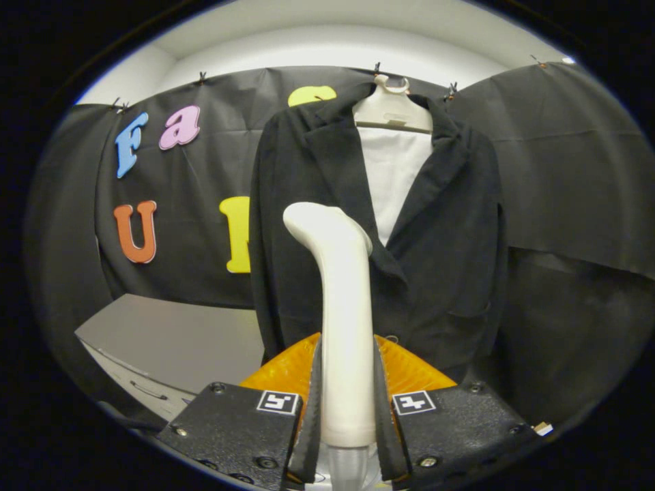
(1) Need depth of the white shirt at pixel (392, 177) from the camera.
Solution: 10.9 inches
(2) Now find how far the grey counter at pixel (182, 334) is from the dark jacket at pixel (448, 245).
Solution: 21.5 inches
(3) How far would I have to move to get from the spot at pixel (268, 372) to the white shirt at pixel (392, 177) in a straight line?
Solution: 11.2 inches
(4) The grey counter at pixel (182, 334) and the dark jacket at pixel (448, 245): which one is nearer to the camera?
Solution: the dark jacket
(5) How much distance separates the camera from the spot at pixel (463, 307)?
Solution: 11.1 inches
